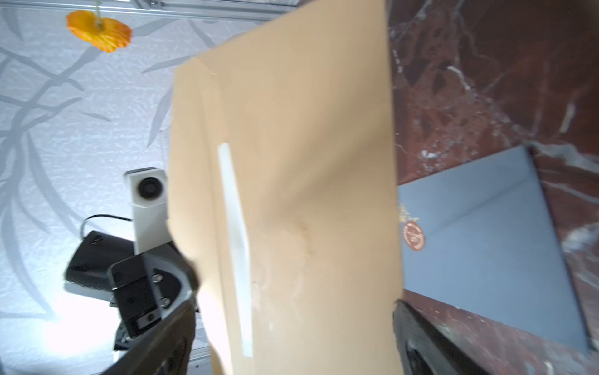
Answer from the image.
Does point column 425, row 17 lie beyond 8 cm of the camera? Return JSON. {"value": true}
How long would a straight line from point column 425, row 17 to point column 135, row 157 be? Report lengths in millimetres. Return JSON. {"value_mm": 722}
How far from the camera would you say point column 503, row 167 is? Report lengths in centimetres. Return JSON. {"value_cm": 14.3}
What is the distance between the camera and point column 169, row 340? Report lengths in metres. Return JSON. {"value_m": 0.075}
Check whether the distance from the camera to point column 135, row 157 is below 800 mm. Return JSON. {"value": true}
